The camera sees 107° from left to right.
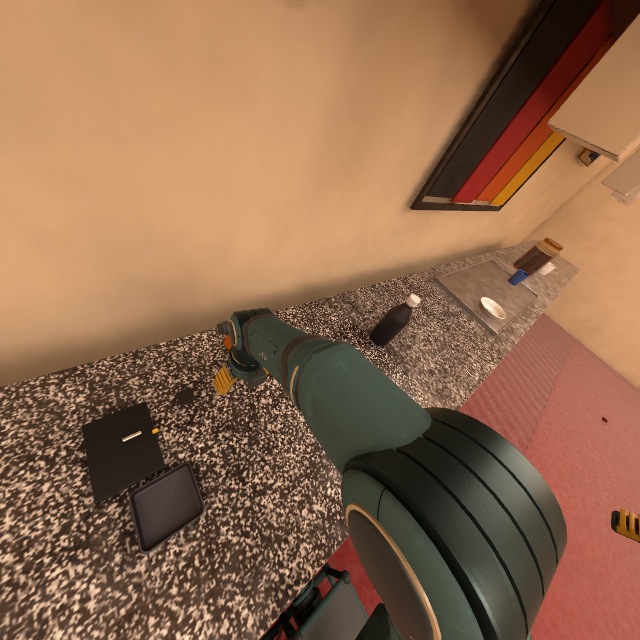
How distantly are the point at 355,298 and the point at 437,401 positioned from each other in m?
0.47

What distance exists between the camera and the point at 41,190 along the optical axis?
0.45 meters

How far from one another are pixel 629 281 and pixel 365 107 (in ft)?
15.79

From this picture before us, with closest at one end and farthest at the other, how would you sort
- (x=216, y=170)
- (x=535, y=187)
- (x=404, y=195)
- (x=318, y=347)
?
(x=318, y=347) → (x=216, y=170) → (x=404, y=195) → (x=535, y=187)

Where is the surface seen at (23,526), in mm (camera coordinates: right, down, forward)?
(-446, 310, 352)

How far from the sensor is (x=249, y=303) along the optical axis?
1.07 meters

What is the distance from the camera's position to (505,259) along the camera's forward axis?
1999 mm

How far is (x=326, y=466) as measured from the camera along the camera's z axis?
1.777 feet

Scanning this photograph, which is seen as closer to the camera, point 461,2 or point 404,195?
point 461,2

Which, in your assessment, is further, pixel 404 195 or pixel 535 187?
pixel 535 187

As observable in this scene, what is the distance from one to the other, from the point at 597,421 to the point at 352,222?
3610 mm

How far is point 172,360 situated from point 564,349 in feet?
15.78

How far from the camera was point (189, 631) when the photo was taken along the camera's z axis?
0.34 m

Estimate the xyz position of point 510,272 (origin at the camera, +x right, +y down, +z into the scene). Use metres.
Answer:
(1.490, -0.372, 1.832)

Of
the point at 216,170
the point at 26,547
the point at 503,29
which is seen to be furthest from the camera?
the point at 503,29

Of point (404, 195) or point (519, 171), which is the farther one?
point (519, 171)

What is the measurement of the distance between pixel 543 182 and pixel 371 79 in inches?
99.32

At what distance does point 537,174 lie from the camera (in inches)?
74.71

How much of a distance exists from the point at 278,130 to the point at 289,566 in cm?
94.0

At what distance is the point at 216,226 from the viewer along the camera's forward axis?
0.70 metres

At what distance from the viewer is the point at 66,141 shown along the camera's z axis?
416mm

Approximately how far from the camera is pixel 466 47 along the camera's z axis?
0.71 metres

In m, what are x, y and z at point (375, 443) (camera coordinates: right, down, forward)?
(0.033, 0.074, 0.141)
